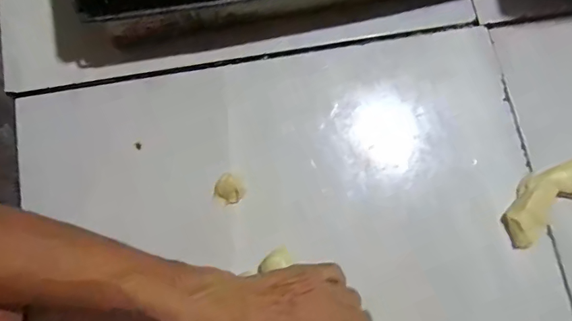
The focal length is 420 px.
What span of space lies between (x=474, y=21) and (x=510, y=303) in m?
0.469

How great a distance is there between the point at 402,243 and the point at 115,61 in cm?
61.8

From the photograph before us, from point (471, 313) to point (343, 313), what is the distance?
47.1 cm

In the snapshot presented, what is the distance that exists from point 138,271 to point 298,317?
12.3 cm

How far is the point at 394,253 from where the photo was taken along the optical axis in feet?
2.692

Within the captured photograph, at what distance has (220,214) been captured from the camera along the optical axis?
1.479 ft

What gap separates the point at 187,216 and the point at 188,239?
0.083ft

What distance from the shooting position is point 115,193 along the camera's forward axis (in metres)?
0.416

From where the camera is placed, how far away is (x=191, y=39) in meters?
0.430

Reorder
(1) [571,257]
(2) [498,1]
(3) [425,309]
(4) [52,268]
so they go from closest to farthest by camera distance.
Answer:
(4) [52,268]
(2) [498,1]
(1) [571,257]
(3) [425,309]

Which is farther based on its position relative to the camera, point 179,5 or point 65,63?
point 65,63

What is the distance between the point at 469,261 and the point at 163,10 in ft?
2.140

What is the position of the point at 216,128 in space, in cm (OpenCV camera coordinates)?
(-7.1, -3.3, 42.9)

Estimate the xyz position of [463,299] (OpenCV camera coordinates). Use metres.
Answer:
(0.306, 0.238, 0.722)

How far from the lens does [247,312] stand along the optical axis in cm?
30.9

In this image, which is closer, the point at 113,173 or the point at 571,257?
the point at 113,173

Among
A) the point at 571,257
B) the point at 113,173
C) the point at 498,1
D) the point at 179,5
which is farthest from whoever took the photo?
the point at 571,257

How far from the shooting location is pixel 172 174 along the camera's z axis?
42.9 centimetres

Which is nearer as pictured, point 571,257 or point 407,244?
point 571,257

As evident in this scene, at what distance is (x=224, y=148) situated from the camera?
1.423 ft

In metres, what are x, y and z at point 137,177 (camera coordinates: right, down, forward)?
(-0.148, 0.017, 0.420)

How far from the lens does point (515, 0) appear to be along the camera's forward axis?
46.3 centimetres

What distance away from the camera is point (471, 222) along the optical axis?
2.500 ft
